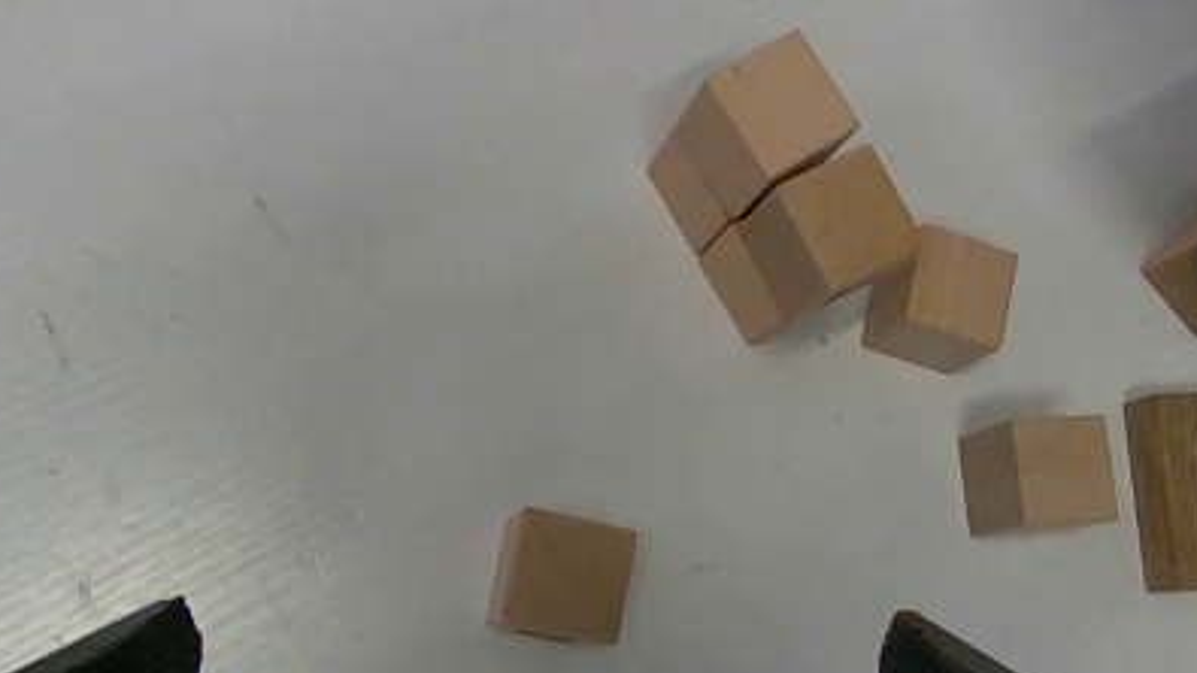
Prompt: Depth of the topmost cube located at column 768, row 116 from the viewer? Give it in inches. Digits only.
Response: 11.4

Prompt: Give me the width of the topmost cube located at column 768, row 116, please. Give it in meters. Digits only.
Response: 0.030

